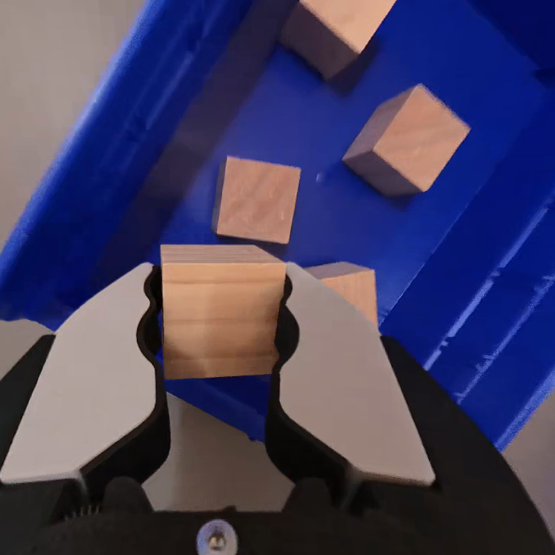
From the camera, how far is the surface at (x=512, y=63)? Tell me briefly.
The surface at (x=512, y=63) sits 25.8 cm from the camera.

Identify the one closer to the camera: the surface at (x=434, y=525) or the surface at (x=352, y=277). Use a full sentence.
Out of the surface at (x=434, y=525) and the surface at (x=352, y=277), closest to the camera is the surface at (x=434, y=525).

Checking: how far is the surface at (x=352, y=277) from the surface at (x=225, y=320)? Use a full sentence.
The segment joining the surface at (x=352, y=277) and the surface at (x=225, y=320) has a length of 11.0 cm.

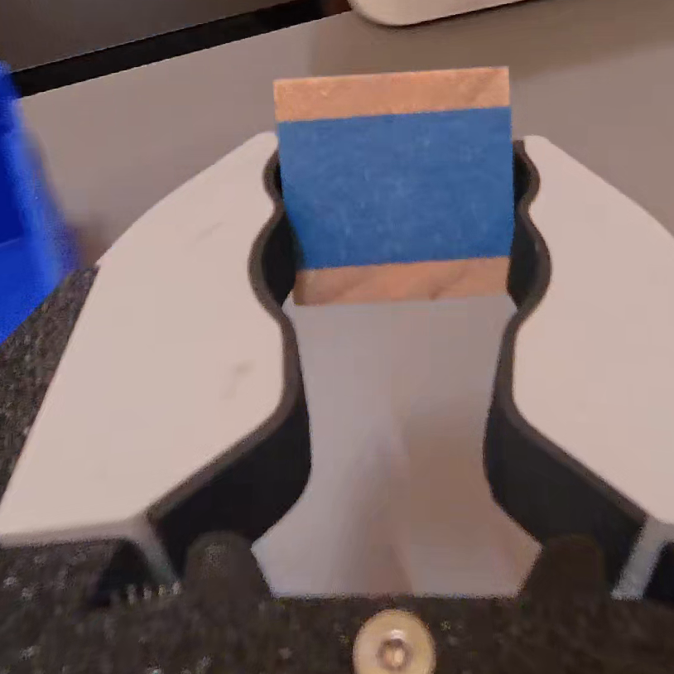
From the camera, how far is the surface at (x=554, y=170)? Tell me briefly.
The surface at (x=554, y=170) sits 10.5 cm from the camera.

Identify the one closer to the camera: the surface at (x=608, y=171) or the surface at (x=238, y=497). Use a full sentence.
Out of the surface at (x=608, y=171) and the surface at (x=238, y=497), closest to the camera is the surface at (x=238, y=497).

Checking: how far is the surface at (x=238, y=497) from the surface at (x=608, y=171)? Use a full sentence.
The segment joining the surface at (x=238, y=497) and the surface at (x=608, y=171) has a length of 33.9 cm.

